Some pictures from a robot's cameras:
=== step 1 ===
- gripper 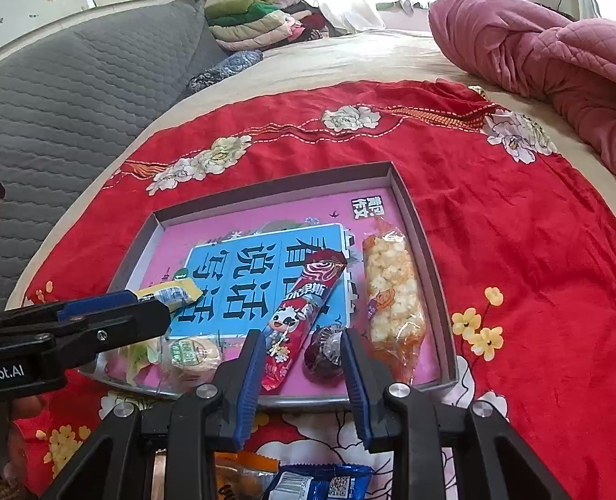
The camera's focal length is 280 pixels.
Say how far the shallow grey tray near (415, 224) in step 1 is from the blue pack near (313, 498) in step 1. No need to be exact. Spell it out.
twenty-one centimetres
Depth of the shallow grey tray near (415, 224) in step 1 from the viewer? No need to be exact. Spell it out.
twenty-two centimetres
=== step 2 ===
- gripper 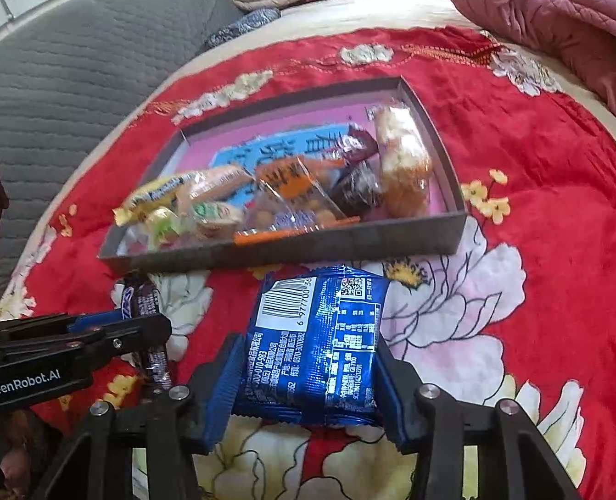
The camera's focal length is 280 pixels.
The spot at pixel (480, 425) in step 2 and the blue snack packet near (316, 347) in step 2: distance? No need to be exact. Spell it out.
seven centimetres
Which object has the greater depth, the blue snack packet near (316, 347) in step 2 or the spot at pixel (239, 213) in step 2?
the spot at pixel (239, 213) in step 2
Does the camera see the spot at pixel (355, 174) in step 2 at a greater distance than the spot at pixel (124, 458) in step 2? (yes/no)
yes
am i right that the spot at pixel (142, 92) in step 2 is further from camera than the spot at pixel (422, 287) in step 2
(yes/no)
yes
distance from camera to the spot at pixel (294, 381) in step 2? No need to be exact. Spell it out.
nine centimetres
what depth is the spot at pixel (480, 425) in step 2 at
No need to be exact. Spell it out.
six centimetres
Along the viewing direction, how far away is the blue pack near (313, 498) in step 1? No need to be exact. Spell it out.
eleven centimetres
